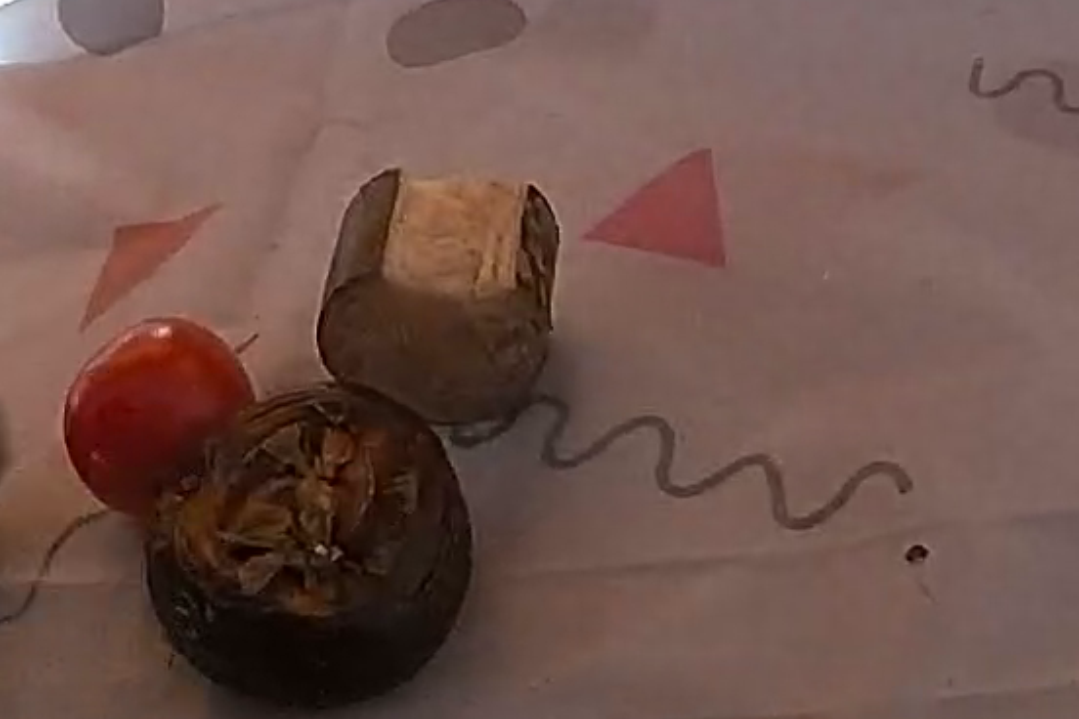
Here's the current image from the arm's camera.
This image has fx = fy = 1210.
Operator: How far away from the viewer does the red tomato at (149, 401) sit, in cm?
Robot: I'd estimate 16.5 centimetres.
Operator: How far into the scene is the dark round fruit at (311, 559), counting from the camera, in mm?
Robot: Somewhere near 137 millimetres.
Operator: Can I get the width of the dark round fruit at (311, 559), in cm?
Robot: I'd say 4.1 centimetres.
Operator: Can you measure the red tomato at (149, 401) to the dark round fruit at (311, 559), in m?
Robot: Somewhere around 0.046 metres.
